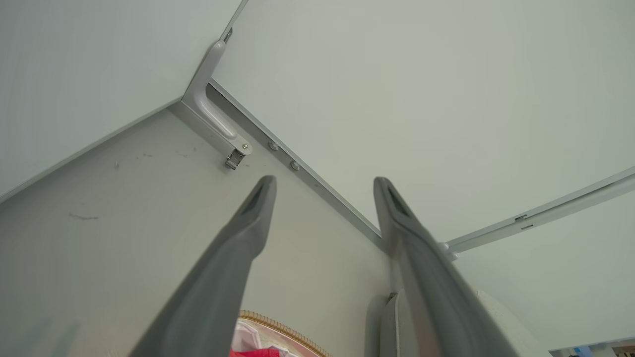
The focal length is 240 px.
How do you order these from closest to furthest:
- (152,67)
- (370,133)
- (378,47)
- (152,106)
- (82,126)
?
(82,126)
(152,67)
(152,106)
(378,47)
(370,133)

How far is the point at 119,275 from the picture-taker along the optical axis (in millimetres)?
392

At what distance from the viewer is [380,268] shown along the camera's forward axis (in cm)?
91.5

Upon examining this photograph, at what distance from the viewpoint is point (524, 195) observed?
0.689 metres

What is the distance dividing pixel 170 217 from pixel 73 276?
17.7 cm

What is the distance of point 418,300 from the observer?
65mm

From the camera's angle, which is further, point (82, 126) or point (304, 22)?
point (304, 22)

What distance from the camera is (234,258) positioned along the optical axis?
7.2 centimetres

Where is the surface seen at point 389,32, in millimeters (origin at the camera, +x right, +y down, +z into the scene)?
(155, -300, 522)

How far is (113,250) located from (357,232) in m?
0.738

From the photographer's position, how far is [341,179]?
2.590 ft

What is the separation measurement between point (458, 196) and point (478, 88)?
333 millimetres

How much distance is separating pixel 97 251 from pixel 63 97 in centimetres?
26.4

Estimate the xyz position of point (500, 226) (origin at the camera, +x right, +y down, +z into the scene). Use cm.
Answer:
(59.6, 18.4, 77.3)

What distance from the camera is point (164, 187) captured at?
51.7 cm

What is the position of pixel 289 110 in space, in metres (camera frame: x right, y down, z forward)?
(-0.079, -0.168, 0.681)

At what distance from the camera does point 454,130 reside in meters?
0.619

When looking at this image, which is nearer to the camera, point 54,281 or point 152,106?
point 54,281

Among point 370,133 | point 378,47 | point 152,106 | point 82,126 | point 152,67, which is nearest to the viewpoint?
point 82,126

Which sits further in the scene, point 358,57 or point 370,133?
point 370,133

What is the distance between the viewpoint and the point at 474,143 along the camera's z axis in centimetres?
62.9

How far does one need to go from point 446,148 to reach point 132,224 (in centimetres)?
74.7

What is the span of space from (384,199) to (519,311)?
1380mm
